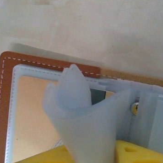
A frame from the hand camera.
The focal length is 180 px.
Q: Is the tan credit card at pixel (34, 111) further left than the gripper is? Yes or no?
A: yes
Q: How far must the jaws travel forward to reach the level of the tan credit card at pixel (34, 111)? Reply in plain English.
A: Approx. 1.3 centimeters.
